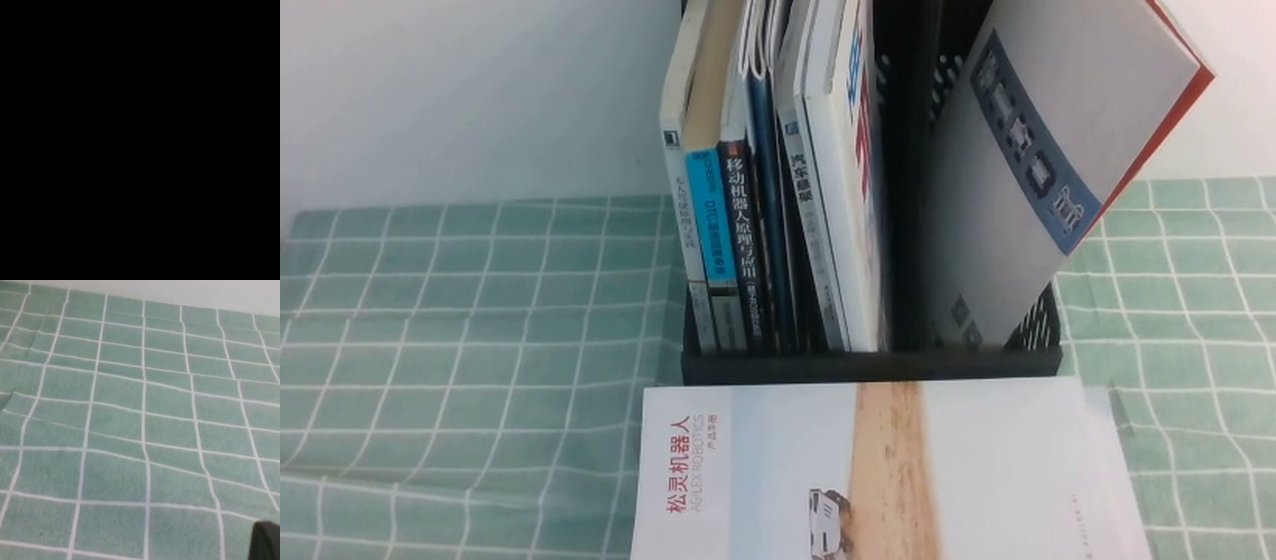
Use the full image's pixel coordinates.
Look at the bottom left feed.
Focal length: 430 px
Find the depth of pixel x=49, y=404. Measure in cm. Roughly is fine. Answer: Estimated at 36 centimeters.
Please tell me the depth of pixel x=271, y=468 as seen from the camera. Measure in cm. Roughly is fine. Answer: About 36 centimeters from the camera.
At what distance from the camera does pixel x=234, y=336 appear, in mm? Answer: About 525 millimeters from the camera.
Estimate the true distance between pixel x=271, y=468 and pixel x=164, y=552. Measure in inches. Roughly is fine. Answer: About 5 inches apart.
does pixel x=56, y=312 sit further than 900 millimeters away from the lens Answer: nope
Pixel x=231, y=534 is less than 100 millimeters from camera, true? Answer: nope
